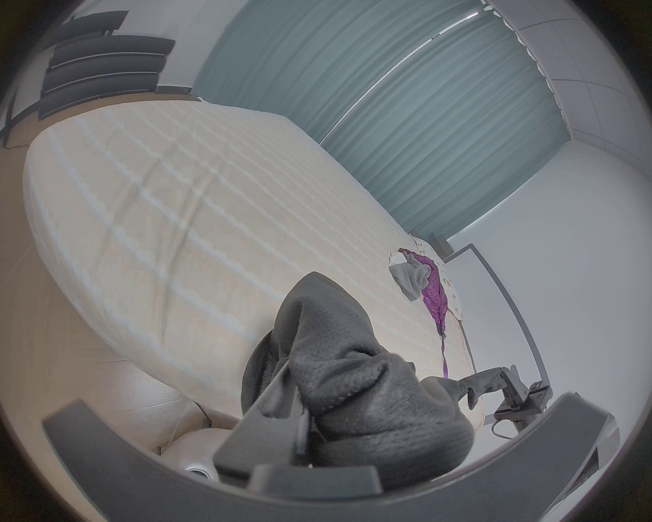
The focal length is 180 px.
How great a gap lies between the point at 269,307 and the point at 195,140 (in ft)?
1.44

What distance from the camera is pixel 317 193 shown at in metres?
0.60

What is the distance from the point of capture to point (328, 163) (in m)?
1.02

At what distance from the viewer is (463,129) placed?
1.09 m

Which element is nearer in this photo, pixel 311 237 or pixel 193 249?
pixel 193 249

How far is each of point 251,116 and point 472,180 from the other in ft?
6.44

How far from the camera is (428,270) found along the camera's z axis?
0.69 meters

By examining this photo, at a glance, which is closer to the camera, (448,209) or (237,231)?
(237,231)

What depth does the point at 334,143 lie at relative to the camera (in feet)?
4.72

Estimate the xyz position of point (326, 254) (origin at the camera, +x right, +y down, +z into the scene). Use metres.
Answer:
(0.003, -0.015, 0.428)

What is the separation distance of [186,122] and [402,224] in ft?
6.36

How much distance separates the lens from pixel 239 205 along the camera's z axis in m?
0.32

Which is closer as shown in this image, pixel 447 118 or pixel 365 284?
pixel 365 284

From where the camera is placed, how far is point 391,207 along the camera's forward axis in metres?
1.73

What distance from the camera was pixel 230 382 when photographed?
16.3 centimetres

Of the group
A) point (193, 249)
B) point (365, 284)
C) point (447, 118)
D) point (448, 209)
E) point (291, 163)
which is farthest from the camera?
point (448, 209)

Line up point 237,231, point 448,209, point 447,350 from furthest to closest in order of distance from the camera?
point 448,209 → point 447,350 → point 237,231

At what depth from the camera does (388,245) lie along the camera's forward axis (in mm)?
850

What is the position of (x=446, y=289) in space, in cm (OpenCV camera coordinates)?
(83.3, 19.5, 105.5)

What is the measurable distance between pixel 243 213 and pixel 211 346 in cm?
24.1

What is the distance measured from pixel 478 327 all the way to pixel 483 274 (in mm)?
469

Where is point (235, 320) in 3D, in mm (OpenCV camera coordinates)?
(-116, 77, 205)

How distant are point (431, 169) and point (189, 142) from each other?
1.82 meters
